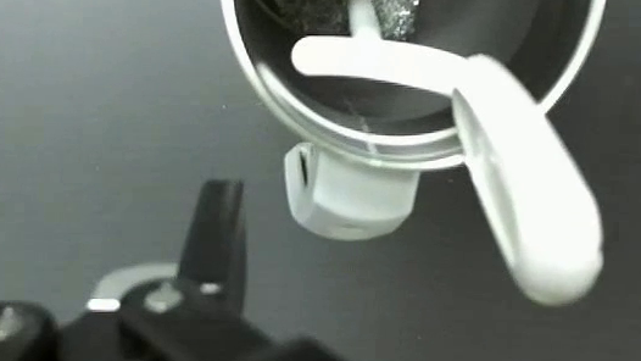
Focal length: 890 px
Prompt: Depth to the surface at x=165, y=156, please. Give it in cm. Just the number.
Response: 44

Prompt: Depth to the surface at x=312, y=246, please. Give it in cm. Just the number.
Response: 46

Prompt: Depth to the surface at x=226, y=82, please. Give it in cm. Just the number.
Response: 43

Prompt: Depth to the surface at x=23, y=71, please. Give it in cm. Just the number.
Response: 42

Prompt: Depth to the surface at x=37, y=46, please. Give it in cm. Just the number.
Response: 42

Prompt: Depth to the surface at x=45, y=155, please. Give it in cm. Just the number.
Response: 44

